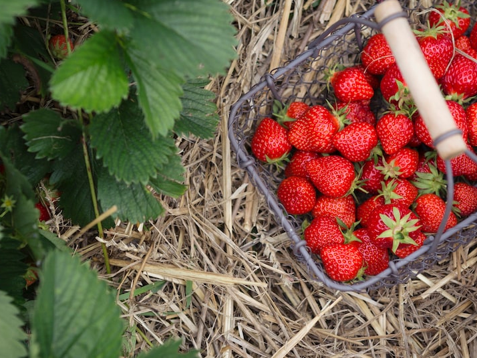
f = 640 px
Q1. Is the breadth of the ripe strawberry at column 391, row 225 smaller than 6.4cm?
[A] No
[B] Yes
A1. [B] Yes

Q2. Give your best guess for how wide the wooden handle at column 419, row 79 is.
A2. 1.5cm

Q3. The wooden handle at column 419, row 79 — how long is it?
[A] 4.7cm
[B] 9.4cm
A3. [B] 9.4cm

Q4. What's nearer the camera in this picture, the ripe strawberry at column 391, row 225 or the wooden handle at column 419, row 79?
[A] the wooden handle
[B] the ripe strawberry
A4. [A] the wooden handle

